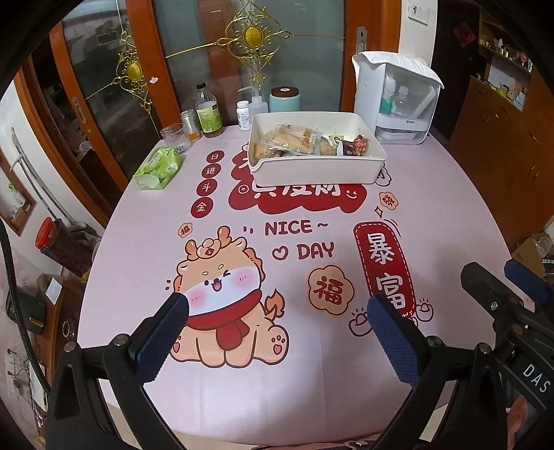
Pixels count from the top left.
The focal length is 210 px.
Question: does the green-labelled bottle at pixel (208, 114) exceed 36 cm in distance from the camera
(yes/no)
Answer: yes

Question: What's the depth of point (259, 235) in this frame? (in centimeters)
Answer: 42.5 cm

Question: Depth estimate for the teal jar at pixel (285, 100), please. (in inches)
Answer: 22.0 in

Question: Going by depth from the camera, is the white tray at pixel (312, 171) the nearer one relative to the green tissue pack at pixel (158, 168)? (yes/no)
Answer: yes

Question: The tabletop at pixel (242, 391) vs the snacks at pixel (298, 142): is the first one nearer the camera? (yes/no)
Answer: yes

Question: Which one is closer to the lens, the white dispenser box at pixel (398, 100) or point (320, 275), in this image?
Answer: point (320, 275)

